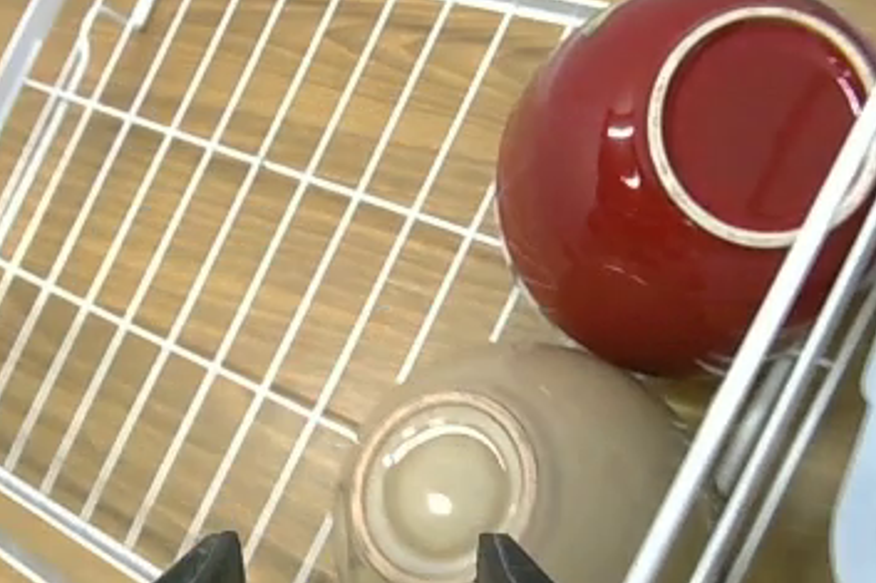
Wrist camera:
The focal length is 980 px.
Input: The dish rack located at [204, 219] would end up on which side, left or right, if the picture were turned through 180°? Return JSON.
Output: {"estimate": "right"}
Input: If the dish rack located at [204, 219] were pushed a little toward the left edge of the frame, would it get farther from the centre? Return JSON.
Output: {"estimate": "yes"}
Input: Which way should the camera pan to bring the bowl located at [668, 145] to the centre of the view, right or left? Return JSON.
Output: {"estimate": "right"}
